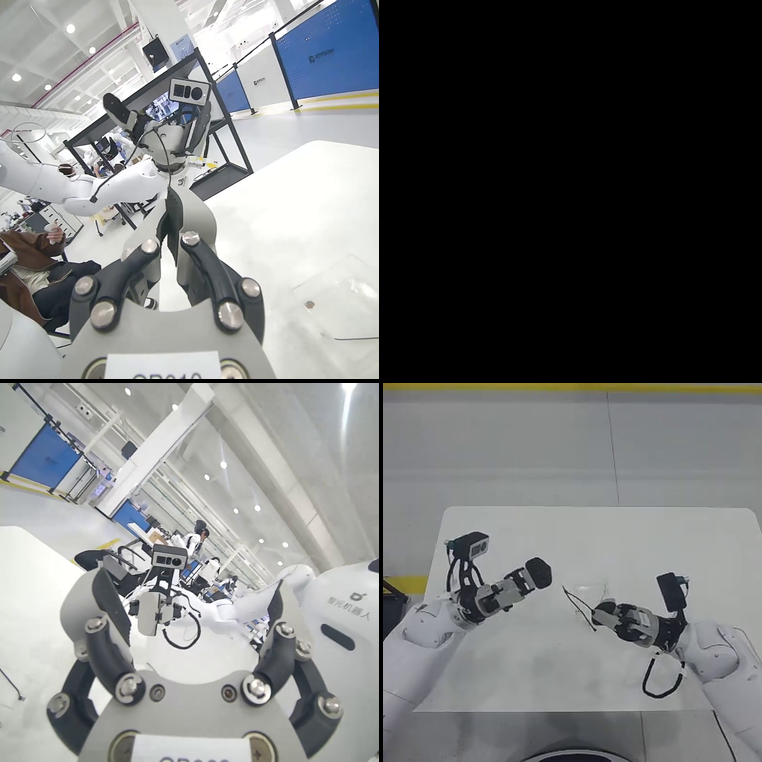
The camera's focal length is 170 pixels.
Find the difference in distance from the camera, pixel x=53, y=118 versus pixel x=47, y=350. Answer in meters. 3.48 metres
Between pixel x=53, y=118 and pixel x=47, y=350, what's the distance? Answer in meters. 5.02 metres
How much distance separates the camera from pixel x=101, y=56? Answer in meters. 3.59 metres
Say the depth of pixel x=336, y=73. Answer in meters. 1.76 metres
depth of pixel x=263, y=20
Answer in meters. 3.71 metres
